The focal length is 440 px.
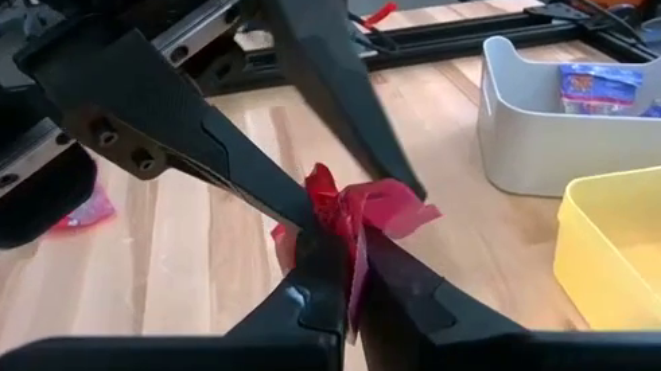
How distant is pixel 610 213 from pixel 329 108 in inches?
9.79

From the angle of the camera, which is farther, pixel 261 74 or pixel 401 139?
pixel 261 74

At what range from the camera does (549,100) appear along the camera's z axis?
1.383ft

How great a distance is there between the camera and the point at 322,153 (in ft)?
1.357

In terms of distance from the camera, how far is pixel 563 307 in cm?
28.1

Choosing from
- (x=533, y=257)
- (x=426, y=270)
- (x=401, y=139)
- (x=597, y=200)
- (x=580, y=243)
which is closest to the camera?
(x=426, y=270)

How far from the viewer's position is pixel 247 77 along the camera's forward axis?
50.9cm

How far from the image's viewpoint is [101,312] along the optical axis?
0.289 metres

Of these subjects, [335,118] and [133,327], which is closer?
[335,118]

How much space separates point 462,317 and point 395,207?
48 mm

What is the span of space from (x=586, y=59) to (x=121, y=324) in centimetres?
55.8

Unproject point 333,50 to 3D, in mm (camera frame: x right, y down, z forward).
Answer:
(1, -35, 114)

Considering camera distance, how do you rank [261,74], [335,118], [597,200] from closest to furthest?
[335,118] → [597,200] → [261,74]

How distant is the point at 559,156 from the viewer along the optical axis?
1.055 feet

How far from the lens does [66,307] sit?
0.294 metres

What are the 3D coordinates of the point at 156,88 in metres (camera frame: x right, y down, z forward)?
(-0.043, -0.024, 0.106)

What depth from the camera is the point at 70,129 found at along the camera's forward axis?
0.338ft

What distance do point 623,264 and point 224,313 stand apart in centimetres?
23.0

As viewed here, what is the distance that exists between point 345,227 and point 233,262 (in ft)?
0.772

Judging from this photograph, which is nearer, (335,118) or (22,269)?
(335,118)

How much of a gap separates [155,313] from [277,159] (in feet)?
0.583

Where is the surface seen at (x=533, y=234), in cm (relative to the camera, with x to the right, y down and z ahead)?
(14.8, 3.6, 32.7)

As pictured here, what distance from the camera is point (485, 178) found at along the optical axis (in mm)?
377
